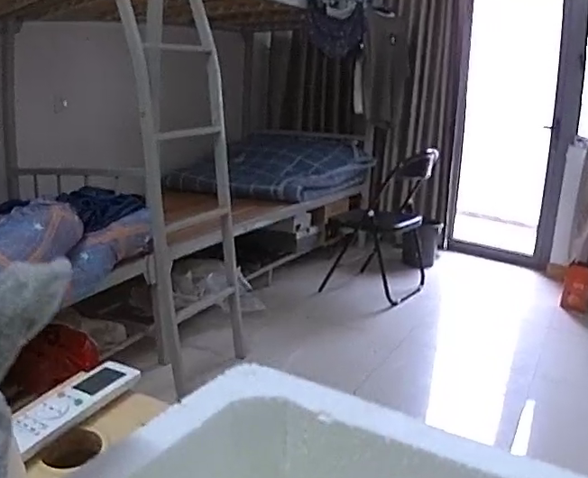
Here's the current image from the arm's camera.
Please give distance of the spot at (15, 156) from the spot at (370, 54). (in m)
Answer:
2.03 m
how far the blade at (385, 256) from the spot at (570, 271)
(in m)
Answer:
not in the image
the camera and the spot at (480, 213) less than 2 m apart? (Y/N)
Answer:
N
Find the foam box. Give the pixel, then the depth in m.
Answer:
(427, 440), 0.19 m
